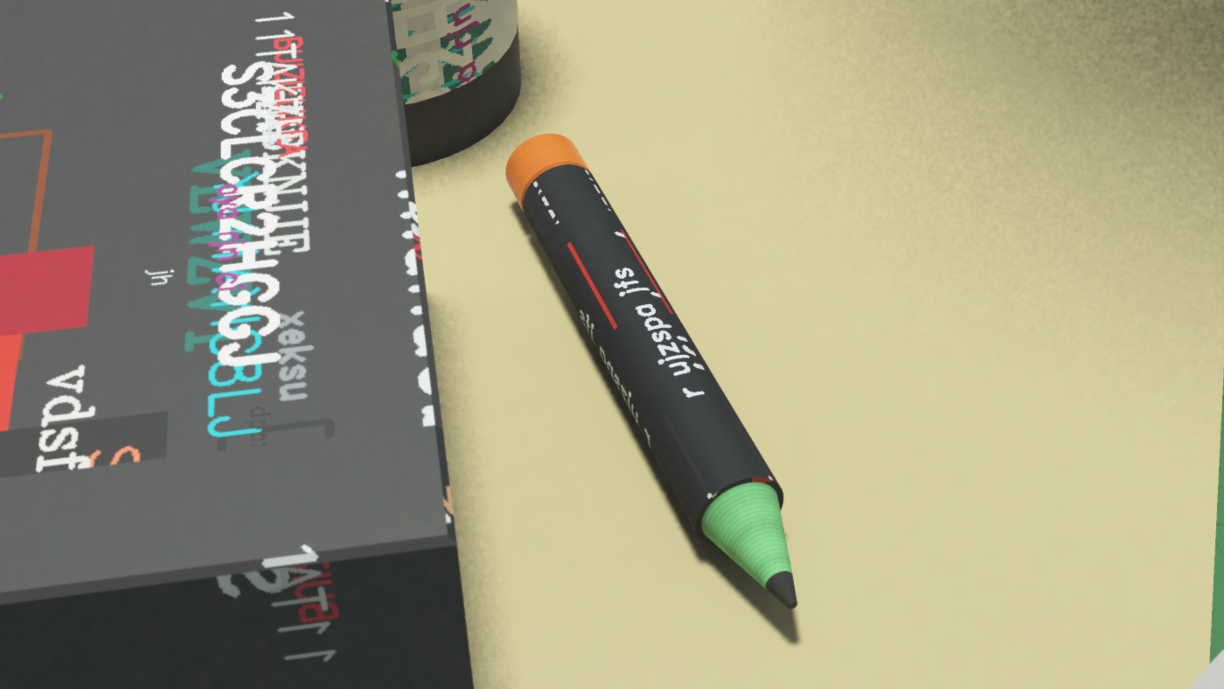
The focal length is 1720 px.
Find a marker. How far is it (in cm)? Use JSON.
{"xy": [654, 363], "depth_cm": 27.7}
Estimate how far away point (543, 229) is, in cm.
31.0
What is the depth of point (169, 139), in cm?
21.5
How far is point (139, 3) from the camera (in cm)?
23.8
